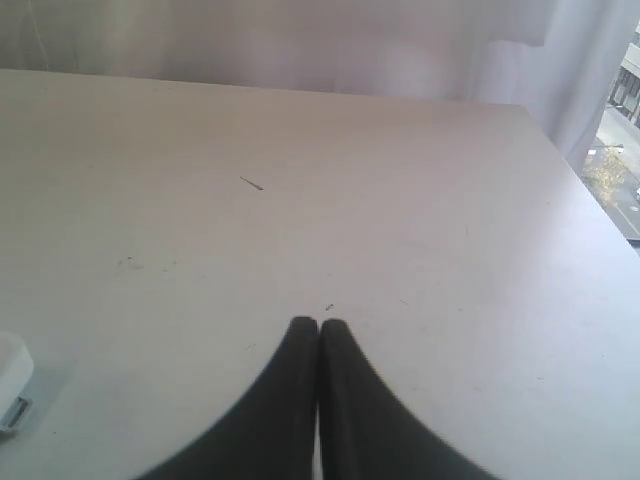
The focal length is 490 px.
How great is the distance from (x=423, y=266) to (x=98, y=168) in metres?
0.333

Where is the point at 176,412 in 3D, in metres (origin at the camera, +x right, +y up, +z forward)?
(-0.079, -0.108, 0.275)

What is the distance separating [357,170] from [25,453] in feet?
1.183

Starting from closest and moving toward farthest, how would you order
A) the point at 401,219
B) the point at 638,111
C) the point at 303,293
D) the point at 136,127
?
1. the point at 303,293
2. the point at 401,219
3. the point at 136,127
4. the point at 638,111

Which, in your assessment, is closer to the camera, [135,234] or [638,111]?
[135,234]

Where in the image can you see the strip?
(12, 386)

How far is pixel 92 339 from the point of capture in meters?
0.316

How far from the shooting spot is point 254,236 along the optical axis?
1.347 ft

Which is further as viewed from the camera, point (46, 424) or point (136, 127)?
point (136, 127)

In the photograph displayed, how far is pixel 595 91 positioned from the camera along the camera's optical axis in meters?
0.672

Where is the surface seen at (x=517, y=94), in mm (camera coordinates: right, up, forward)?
(277, 172, 692)

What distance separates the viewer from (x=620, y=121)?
7.309 feet

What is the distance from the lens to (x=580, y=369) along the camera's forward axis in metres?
0.309

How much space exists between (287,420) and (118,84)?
70.6cm

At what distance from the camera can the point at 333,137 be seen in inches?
22.51

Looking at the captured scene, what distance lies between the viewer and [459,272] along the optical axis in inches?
15.00

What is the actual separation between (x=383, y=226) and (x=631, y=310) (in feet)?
0.627

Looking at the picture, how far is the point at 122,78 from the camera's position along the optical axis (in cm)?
70.7
